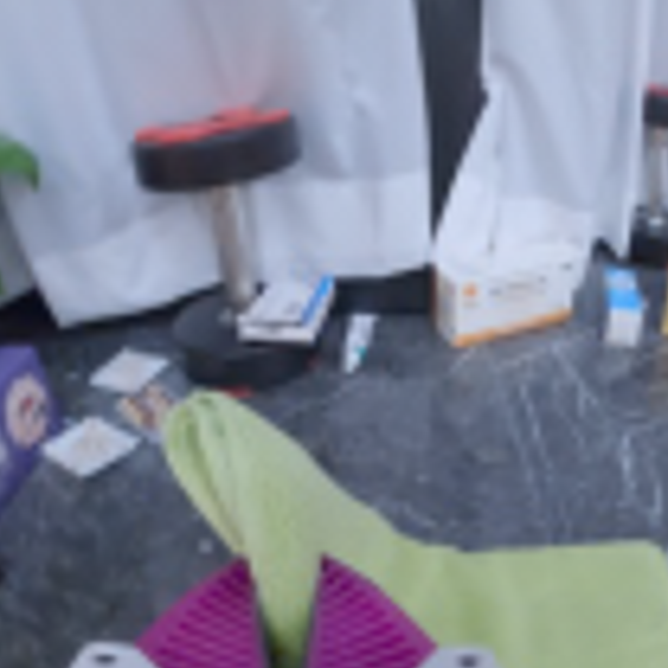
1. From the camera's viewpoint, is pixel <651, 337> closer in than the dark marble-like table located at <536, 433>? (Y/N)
N
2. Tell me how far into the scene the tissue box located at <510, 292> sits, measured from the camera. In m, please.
roughly 0.603 meters
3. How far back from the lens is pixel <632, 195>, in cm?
roughly 71.1 centimeters
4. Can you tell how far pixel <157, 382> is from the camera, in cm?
roughly 59.7 centimeters
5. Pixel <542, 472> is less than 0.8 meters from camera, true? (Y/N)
Y
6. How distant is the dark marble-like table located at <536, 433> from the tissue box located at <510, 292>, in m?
roughly 0.185 meters
